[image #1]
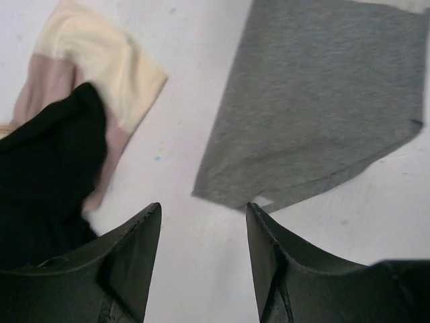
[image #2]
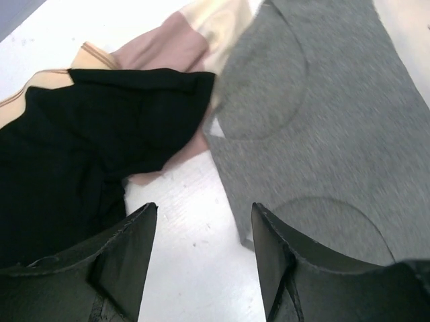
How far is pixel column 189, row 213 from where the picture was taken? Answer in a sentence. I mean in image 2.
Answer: The camera is separated from pixel column 189, row 213 by 28.8 centimetres.
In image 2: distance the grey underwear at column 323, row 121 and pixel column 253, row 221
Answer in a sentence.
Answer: Between the grey underwear at column 323, row 121 and pixel column 253, row 221, the distance is 17.4 centimetres.
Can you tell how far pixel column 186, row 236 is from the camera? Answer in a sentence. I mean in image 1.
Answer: The distance between the camera and pixel column 186, row 236 comes out to 28.8 centimetres.
